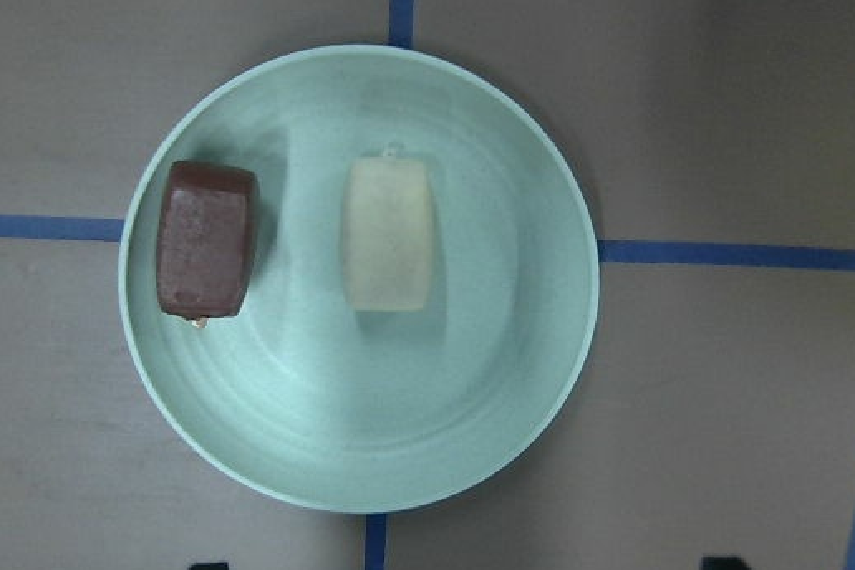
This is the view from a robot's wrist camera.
Prompt: I'm about to grab the pale green plate. How wide is it? Tell me briefly.
Response: From the image, the width of the pale green plate is estimated at 19.8 centimetres.

